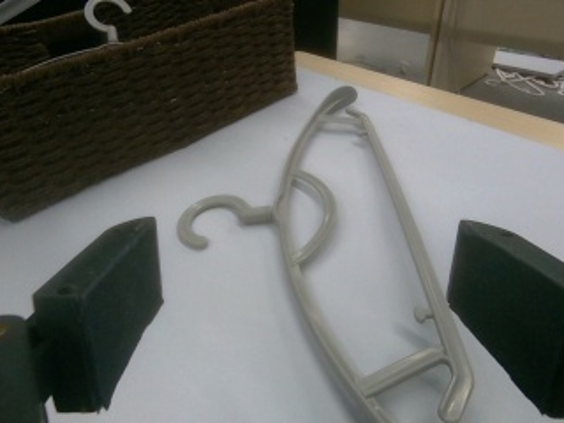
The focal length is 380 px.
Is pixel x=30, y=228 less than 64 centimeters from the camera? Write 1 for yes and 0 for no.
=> 1
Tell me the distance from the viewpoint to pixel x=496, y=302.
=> 8.5 centimeters.
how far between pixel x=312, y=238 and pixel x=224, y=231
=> 7.5 centimeters.
